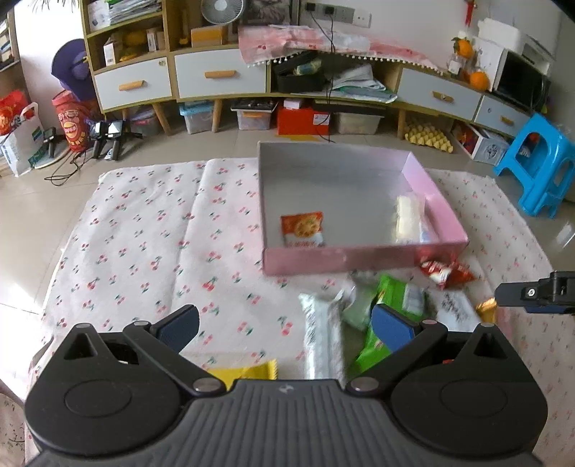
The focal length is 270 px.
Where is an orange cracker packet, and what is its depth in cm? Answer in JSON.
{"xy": [300, 229], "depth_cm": 30.1}
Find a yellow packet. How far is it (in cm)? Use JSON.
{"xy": [266, 370], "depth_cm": 21.0}
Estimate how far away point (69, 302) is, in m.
0.237
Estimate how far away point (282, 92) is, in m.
0.946
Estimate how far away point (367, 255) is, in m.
0.263
